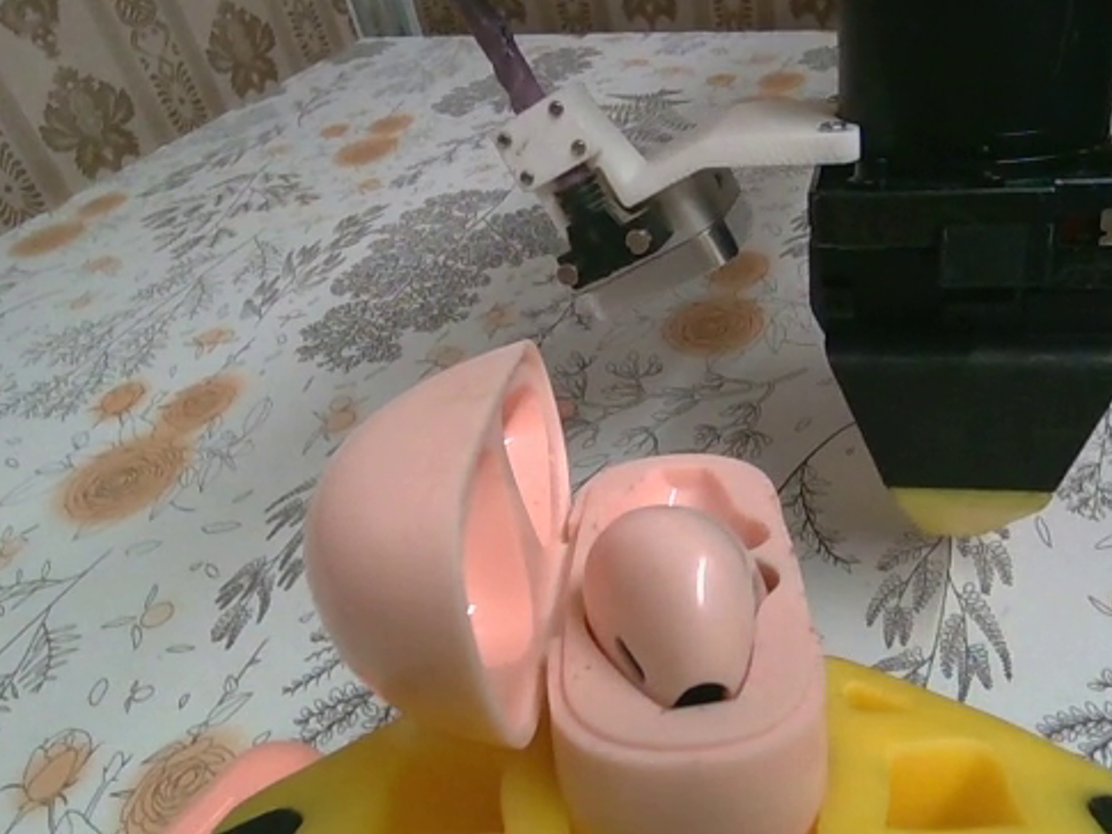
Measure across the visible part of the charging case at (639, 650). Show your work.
True span: about 4.4 cm
Edges: (388, 405), (814, 822)
Span in pixels = sqrt((814 - 388)^2 + (822 - 405)^2) = 596 px
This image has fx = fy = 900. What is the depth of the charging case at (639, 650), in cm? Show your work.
Depth = focal length * true span / span in pixels = 900 * 4.4 / 596 = 6.6 cm
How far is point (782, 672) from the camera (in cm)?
6.2
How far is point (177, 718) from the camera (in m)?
0.23
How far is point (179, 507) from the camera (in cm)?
30.0
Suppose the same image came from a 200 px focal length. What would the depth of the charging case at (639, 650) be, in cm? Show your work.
Depth = focal length * true span / span in pixels = 200 * 4.4 / 596 = 1.5 cm
